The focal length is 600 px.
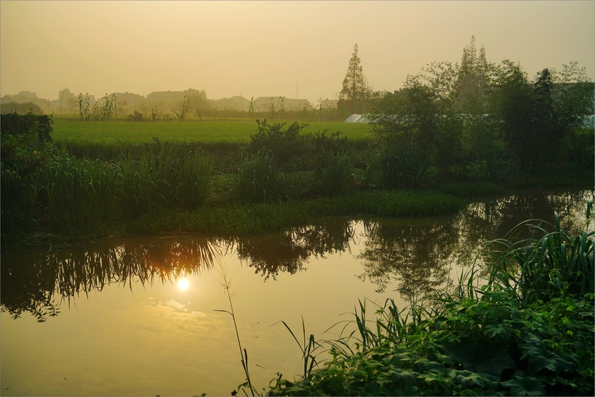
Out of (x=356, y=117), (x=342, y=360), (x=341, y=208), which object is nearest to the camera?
(x=342, y=360)

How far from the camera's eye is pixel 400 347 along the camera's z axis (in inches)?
156

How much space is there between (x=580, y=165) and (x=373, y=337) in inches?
666

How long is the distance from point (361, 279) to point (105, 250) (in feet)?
13.0

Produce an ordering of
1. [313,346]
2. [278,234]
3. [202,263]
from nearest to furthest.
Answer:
[313,346] → [202,263] → [278,234]

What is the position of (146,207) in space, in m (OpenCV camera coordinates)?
(-2.72, 0.15, 10.86)

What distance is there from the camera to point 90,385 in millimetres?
4715

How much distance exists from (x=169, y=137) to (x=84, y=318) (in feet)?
52.0

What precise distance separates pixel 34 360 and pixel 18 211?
5.01 metres

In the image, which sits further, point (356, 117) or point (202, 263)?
point (356, 117)

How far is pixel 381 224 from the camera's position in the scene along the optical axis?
1134cm

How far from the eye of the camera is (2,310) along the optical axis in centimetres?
663

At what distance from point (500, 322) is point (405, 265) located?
430cm

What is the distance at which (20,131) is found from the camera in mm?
14000

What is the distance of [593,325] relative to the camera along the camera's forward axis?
13.3 feet

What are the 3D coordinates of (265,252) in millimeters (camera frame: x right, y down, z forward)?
(-488, 826, 9180)

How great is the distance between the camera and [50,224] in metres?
9.95

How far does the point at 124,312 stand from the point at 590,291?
4.55 meters

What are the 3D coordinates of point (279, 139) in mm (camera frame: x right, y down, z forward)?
(-454, -1542, 15625)

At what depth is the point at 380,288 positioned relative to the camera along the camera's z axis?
7.21 metres

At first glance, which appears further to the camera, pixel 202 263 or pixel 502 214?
pixel 502 214

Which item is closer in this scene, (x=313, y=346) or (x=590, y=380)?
(x=590, y=380)

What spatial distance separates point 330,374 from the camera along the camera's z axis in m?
3.70
